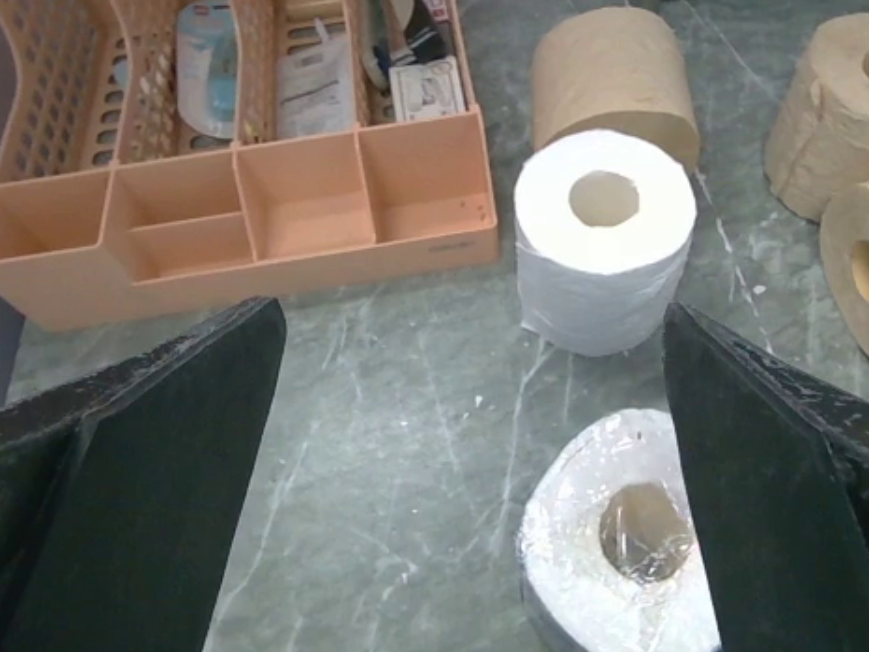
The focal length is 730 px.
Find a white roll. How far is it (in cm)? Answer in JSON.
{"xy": [604, 236], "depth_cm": 41.2}
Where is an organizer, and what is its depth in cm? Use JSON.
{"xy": [221, 58], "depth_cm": 61.4}
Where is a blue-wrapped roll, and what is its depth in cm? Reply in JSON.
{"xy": [632, 553], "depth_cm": 30.8}
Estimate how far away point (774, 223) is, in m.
0.53
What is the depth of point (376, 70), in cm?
58.6
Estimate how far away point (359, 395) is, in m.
0.47
